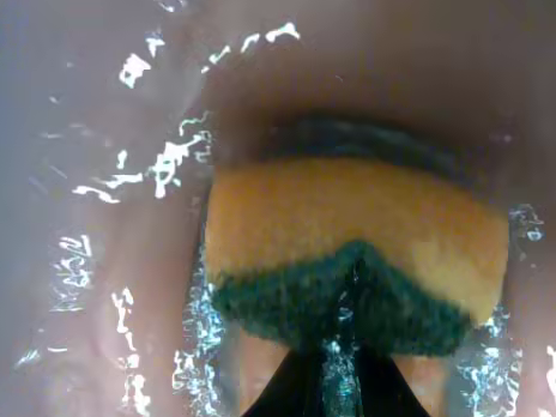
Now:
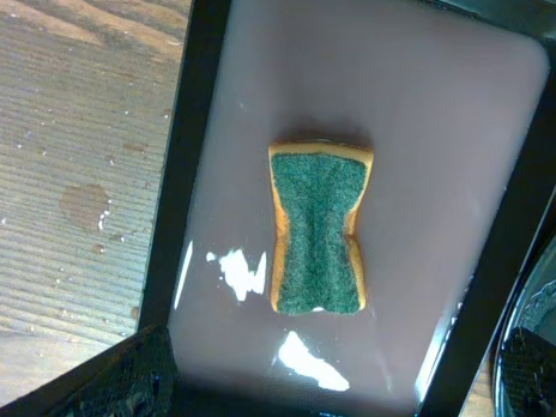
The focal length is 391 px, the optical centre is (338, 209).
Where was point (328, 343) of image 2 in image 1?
out of view
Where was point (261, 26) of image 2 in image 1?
out of view
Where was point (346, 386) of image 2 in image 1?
out of view
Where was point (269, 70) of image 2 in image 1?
out of view
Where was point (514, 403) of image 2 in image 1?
on the gripper
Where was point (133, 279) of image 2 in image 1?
out of view
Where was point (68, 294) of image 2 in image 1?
out of view
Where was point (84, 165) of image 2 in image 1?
out of view
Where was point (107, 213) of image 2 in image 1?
out of view
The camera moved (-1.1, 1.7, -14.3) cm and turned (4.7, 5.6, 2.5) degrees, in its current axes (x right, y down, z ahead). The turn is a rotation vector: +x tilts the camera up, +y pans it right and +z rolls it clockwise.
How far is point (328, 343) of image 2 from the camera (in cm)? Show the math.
Same point in image 1: out of view, so can't triangulate
Depth by eye ≈ 25.2 cm
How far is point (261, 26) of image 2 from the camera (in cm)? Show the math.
Same point in image 1: out of view, so can't triangulate
Depth by eye ≈ 20.1 cm
